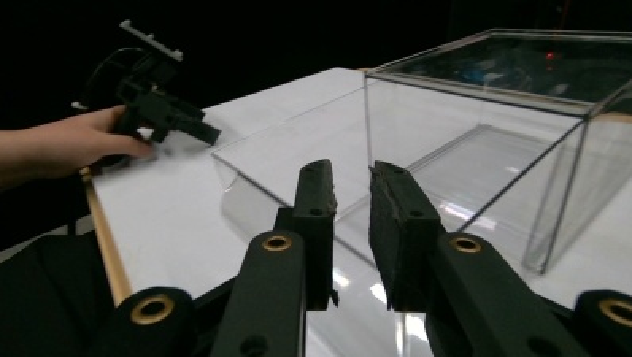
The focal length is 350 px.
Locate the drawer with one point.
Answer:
(265, 167)

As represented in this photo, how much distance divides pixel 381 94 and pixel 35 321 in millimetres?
351

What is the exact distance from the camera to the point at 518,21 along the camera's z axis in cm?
152.6

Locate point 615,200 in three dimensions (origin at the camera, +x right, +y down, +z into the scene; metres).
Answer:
(0.245, 0.018, 0.274)

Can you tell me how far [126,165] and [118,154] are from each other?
2.9 centimetres

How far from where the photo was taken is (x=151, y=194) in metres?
0.379

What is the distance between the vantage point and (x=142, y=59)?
43.9 centimetres

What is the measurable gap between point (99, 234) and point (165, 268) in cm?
12.9

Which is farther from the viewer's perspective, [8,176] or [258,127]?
[258,127]

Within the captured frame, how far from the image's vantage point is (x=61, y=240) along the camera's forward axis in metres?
0.403

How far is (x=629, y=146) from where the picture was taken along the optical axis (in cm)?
24.9

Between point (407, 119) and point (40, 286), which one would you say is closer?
point (407, 119)

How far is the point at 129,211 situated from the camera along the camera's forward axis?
35.4 cm

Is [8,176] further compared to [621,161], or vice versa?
[8,176]

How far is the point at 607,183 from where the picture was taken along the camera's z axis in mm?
244

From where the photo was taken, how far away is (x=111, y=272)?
301mm

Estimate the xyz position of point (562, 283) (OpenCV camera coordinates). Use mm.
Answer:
(157, 67, 214)

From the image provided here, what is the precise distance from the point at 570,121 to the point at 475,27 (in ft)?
5.030
